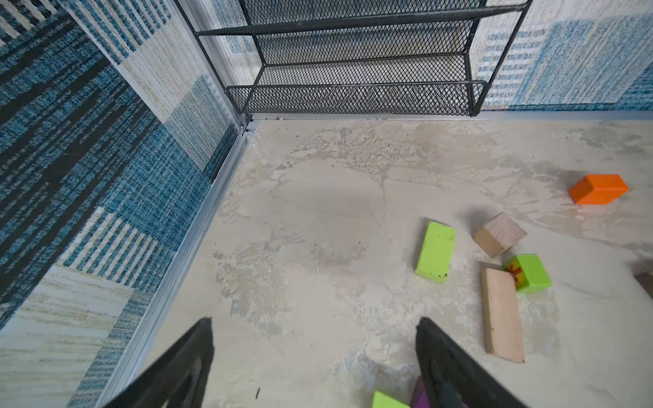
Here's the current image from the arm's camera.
[request] I'd like to know the distance between point (376, 117) and point (240, 337). (in centimetres) Tell me briefly.
[reply] About 37.7 cm.
[request] Camera-to-point (53, 232) range? (in centimetres) Answer in a sentence.
[reply] It's about 24.7 cm away.
[request] distance from camera to point (376, 117)? (in centimetres) Tell me briefly.
[reply] 41.1 cm, roughly.
